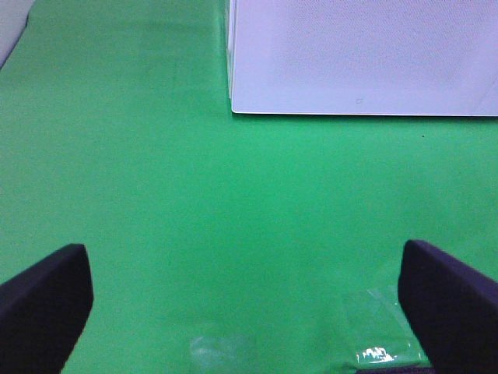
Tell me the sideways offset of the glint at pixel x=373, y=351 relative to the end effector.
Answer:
right by 12 centimeters
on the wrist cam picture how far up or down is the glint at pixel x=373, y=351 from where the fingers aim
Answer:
down by 21 centimeters
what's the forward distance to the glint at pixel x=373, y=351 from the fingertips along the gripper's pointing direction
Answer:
17 centimeters
